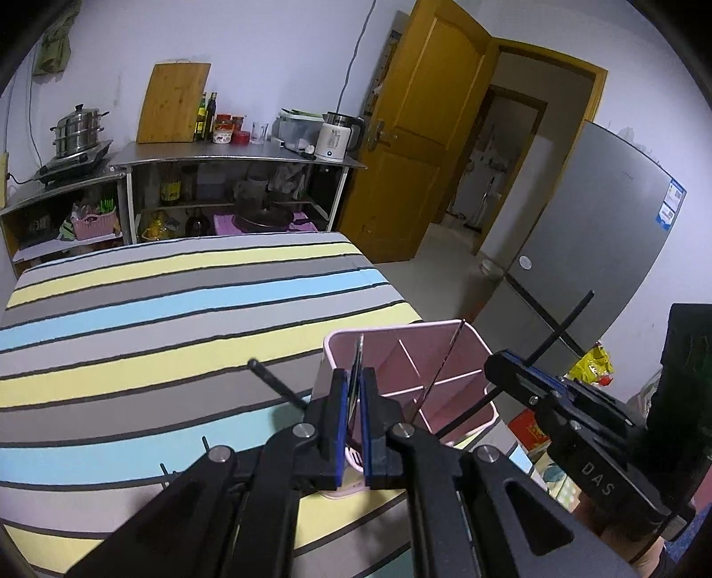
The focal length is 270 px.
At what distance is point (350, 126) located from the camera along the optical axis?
3.478 ft

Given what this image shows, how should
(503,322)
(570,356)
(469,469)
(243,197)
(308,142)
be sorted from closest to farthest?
(469,469) < (570,356) < (503,322) < (308,142) < (243,197)

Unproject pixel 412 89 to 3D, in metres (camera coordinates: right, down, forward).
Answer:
(0.321, -1.133, 1.093)

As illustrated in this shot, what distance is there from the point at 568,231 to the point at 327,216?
115.5 centimetres

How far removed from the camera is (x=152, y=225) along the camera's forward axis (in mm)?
1095

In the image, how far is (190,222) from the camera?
1.257 meters

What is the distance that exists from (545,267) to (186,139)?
1.671 meters

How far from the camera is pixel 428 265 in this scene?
7.264 feet

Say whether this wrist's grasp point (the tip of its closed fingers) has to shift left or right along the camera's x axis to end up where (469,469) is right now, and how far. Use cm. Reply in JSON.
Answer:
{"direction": "right", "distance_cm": 3.4}

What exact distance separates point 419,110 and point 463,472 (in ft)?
5.392

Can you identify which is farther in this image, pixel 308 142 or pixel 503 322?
pixel 308 142

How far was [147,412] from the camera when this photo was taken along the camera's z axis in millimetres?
210

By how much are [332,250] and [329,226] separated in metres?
0.890

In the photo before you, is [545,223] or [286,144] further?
[286,144]

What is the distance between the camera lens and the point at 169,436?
20.4 centimetres

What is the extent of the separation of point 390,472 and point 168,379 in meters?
0.284

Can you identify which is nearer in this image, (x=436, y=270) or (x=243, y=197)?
(x=243, y=197)

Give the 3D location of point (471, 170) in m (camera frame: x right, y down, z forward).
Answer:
(1.527, -1.724, 2.981)

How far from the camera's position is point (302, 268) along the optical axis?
18.90 inches

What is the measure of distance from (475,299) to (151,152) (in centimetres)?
227.6

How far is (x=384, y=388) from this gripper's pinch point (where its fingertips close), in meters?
0.116

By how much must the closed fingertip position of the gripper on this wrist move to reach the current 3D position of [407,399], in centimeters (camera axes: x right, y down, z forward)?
(4.3, 3.7, 6.7)

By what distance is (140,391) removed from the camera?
0.222 m

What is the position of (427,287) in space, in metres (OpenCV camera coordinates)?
(0.546, -0.122, 1.924)

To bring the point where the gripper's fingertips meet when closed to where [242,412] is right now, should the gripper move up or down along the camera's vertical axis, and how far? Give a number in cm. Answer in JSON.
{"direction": "down", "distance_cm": 7.8}

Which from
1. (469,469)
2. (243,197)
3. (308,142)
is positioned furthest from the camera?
(243,197)

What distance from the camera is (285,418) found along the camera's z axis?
266 millimetres
